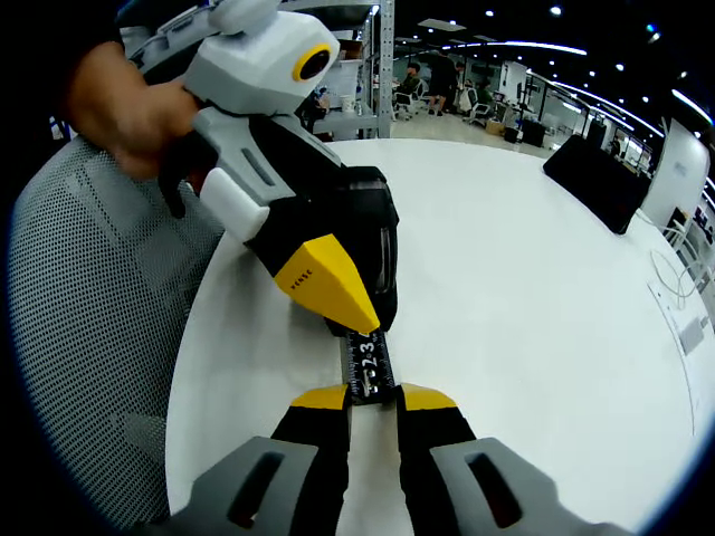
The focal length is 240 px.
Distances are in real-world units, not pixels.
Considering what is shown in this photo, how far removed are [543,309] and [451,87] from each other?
5633 millimetres

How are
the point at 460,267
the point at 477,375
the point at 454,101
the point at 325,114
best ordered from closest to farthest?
the point at 477,375 < the point at 460,267 < the point at 325,114 < the point at 454,101

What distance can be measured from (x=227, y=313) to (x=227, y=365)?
44mm

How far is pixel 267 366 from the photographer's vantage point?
13.1 cm

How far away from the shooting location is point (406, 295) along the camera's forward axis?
0.551 feet

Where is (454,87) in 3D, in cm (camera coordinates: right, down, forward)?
(188.0, -402.3, 366.8)

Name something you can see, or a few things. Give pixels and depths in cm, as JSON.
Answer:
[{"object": "blade", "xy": [369, 362], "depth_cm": 11.8}, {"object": "case", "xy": [362, 229], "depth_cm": 11.0}]

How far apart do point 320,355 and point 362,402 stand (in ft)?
0.14

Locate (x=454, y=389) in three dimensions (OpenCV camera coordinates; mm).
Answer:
(51, 67, 121)

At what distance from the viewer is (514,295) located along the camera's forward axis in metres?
0.17

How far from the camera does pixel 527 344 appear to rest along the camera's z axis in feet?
0.45

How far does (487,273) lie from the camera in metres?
0.18

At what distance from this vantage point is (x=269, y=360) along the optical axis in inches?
5.27

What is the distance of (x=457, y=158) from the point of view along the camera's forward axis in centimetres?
36.7

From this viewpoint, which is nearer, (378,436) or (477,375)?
(378,436)

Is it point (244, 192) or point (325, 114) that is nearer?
point (244, 192)

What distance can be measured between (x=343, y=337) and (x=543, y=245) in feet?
0.77

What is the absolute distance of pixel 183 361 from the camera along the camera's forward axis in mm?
126
